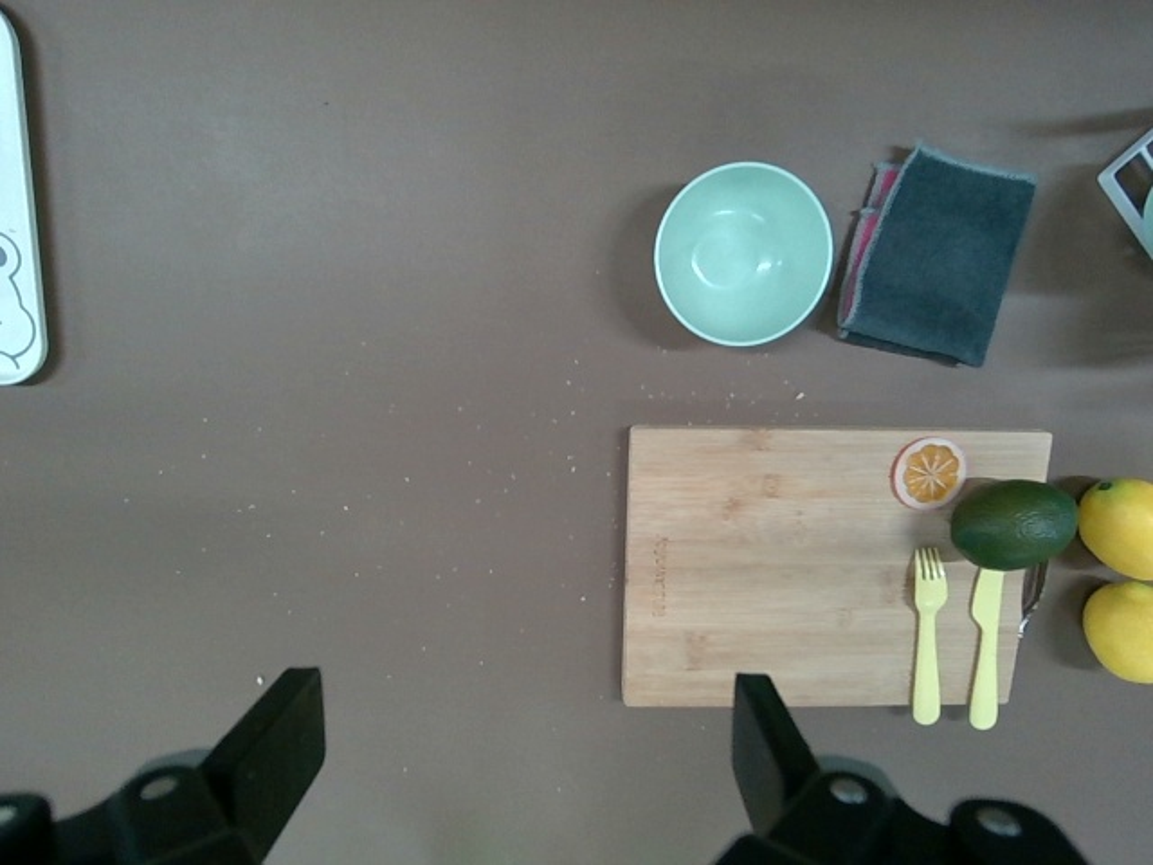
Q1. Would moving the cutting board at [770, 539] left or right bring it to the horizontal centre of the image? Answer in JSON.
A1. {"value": "left"}

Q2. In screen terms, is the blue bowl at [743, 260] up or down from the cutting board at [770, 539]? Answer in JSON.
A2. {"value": "up"}

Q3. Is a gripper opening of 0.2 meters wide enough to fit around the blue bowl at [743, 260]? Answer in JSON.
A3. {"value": true}

